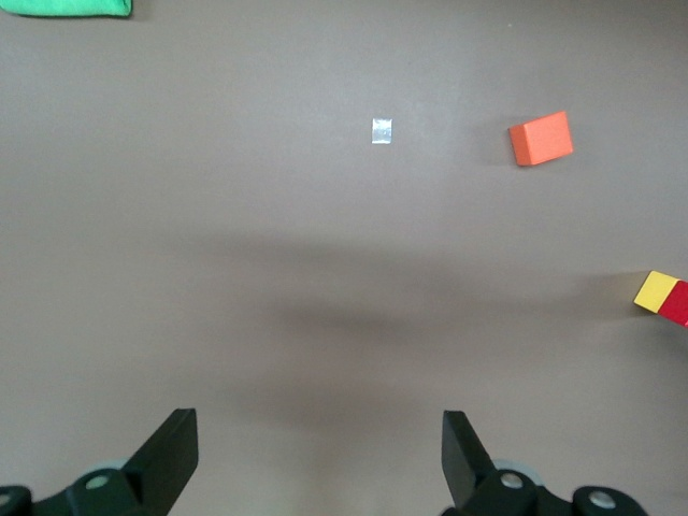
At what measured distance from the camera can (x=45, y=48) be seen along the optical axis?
521mm

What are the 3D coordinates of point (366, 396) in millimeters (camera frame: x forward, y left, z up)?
(615, -28, -197)

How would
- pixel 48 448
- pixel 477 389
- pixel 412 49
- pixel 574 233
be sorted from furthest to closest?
pixel 48 448 → pixel 477 389 → pixel 574 233 → pixel 412 49

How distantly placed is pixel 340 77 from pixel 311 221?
0.19 metres

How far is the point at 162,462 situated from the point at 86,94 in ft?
1.86

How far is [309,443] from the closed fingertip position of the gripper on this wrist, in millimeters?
521

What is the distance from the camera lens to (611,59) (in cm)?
50.7

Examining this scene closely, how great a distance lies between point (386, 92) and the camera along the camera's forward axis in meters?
0.52

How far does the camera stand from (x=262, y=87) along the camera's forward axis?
0.52m

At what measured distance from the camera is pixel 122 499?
9.7cm

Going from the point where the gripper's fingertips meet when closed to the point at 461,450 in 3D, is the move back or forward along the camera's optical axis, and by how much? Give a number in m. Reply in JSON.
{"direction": "back", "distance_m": 0.042}

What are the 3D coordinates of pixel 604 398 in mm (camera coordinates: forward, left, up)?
(607, -378, -199)

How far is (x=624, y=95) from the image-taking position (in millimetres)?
515

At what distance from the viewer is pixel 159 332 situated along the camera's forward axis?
602mm

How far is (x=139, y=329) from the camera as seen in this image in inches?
23.69

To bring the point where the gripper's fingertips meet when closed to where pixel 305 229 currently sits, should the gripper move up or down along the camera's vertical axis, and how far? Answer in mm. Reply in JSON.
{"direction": "up", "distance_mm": 107}

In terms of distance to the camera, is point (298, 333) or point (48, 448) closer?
point (298, 333)

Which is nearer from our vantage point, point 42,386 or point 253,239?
point 253,239

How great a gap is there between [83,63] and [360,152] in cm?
36.9

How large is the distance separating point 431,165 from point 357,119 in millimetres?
112

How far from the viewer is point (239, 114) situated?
0.53m

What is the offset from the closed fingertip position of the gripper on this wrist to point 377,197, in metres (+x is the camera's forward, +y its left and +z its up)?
(0.387, -0.051, 0.149)

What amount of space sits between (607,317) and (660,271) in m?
0.09

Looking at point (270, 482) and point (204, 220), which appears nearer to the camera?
point (204, 220)

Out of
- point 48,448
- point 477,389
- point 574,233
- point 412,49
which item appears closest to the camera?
point 412,49

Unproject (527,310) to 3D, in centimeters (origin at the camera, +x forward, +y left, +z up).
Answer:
(58.0, -25.1, -6.6)

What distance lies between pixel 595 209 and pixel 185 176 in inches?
21.43
